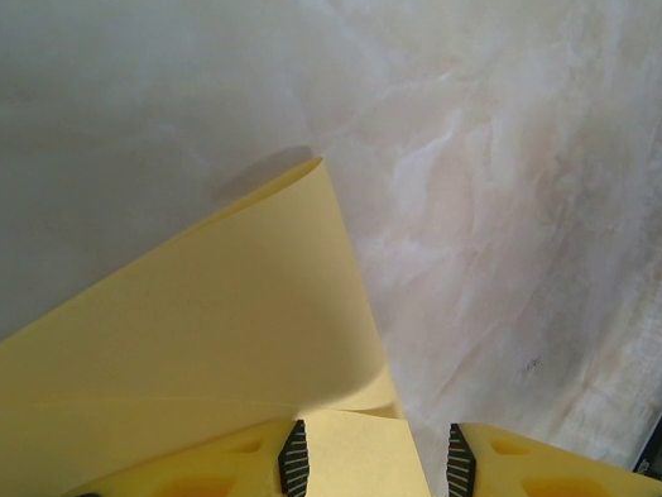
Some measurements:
The straight-line distance between the gripper tips and the paper at <234, 328> is 3.6 cm.
